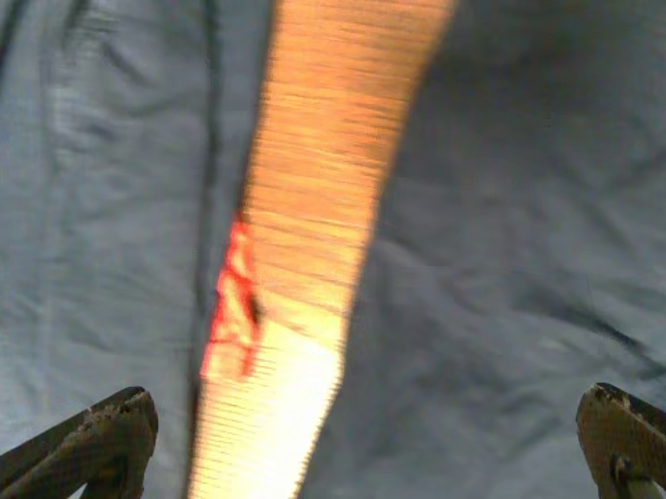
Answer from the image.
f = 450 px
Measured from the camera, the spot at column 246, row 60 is 239 millimeters away.
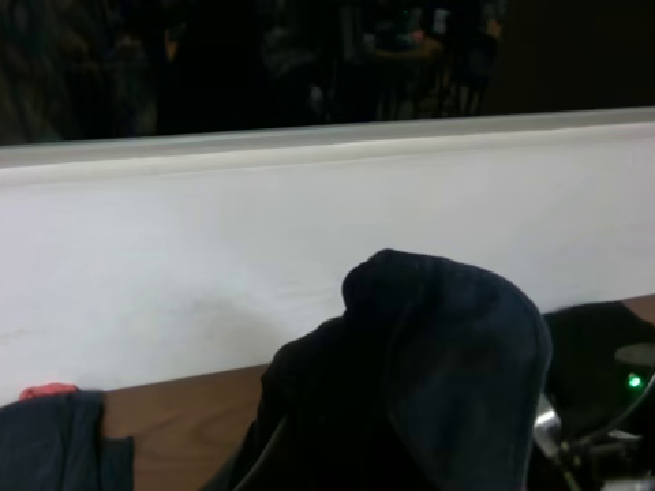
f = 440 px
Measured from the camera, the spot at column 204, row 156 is 515 millimeters away.
